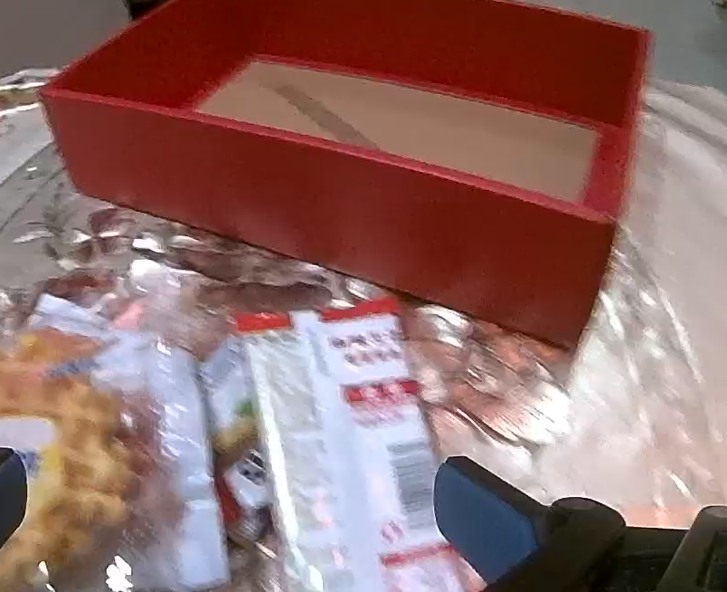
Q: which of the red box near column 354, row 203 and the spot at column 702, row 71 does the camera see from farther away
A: spot at column 702, row 71
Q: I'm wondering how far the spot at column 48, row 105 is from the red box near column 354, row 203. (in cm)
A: 17.4
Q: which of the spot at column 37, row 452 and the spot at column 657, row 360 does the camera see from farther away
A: spot at column 657, row 360
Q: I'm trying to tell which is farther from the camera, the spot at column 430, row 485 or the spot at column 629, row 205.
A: spot at column 629, row 205
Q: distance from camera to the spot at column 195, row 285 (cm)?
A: 30.4
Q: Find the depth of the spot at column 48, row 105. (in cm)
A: 31.3
